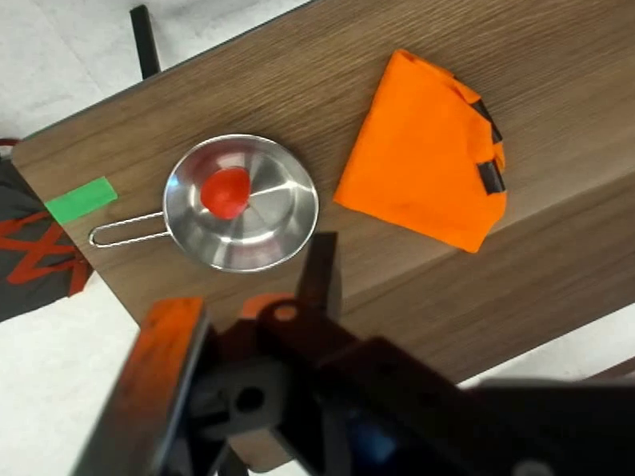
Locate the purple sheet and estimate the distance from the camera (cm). not found
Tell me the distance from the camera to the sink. no sink visible
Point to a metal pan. x=285, y=220
